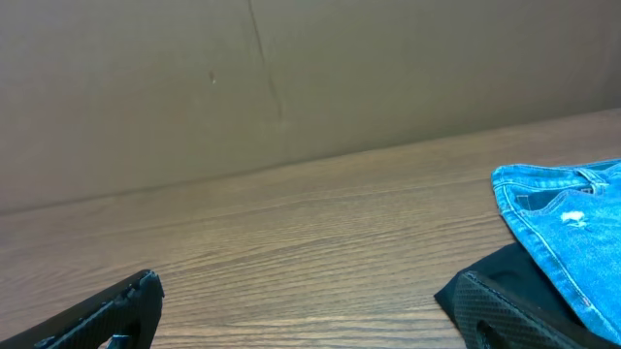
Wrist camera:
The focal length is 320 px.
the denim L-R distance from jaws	right 26.4 centimetres
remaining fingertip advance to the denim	21.7 centimetres
